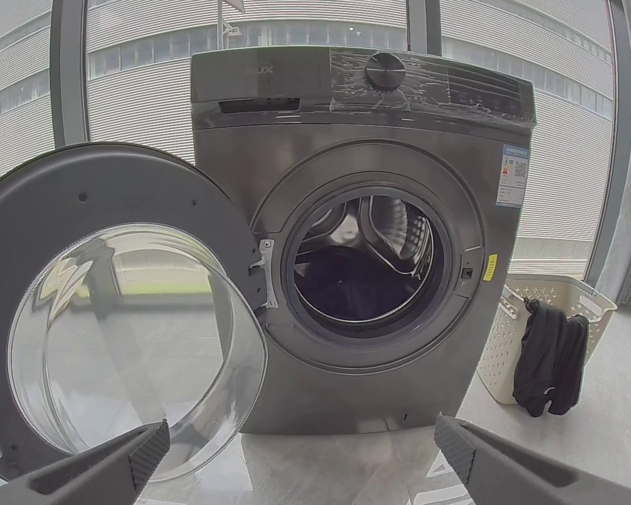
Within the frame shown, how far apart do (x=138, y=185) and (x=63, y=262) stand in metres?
0.105

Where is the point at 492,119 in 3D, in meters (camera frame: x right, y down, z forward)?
(0.294, -0.224, 0.414)

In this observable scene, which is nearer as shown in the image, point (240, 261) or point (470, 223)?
point (240, 261)

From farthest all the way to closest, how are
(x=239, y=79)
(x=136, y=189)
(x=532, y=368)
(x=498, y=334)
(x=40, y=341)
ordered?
1. (x=498, y=334)
2. (x=532, y=368)
3. (x=239, y=79)
4. (x=136, y=189)
5. (x=40, y=341)

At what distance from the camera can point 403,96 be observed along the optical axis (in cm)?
39.7

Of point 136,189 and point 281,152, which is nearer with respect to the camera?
point 136,189

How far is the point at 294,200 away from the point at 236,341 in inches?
9.38

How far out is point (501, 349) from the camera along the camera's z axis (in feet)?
2.413

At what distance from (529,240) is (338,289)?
1.400 metres

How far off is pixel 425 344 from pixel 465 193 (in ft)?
1.028

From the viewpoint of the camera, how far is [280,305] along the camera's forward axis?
0.517m

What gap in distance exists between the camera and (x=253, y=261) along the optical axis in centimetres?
42.2

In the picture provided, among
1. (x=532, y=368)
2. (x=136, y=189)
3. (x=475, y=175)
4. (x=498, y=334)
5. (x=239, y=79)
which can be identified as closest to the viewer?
(x=136, y=189)

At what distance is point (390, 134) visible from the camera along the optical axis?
42.4 cm

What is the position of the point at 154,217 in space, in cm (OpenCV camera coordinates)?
(-17.0, -4.0, 27.6)

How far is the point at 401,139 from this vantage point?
427 mm

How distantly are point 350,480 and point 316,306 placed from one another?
41.8 centimetres

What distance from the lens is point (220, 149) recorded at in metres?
0.416

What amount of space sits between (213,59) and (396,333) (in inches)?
22.82

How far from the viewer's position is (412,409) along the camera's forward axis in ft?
2.061

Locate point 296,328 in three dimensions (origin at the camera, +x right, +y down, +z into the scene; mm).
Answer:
(-36, 145, 535)

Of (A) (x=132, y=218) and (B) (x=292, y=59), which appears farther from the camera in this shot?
(B) (x=292, y=59)

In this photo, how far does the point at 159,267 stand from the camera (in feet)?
0.897
